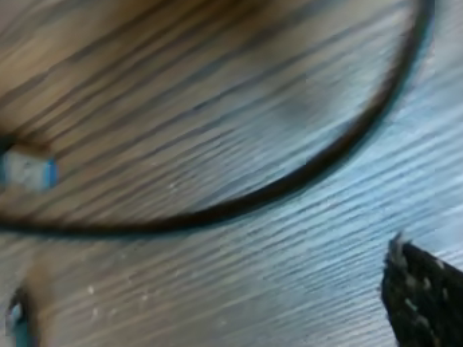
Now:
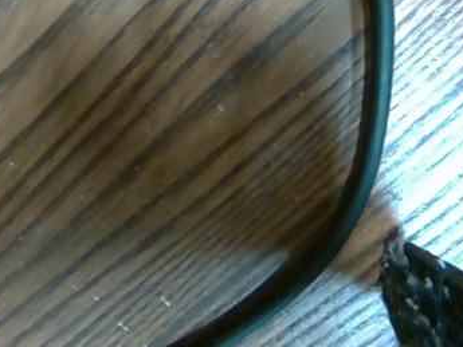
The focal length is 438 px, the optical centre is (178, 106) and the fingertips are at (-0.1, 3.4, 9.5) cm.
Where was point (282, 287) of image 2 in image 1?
[292, 186]
